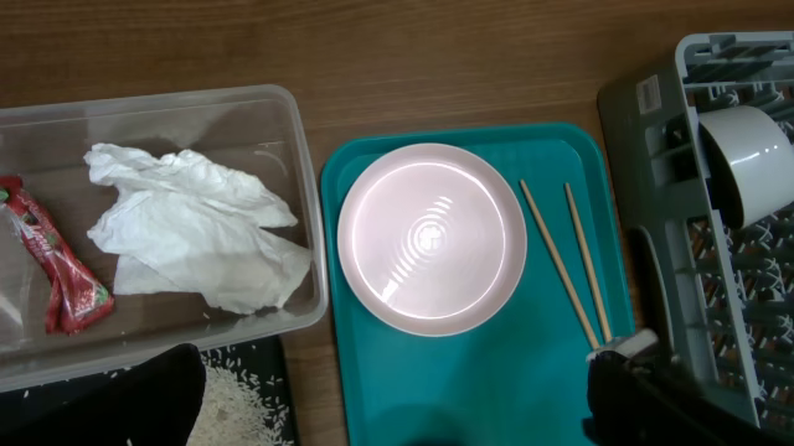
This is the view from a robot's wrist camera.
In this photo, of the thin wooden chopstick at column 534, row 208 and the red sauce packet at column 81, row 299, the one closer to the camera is the red sauce packet.
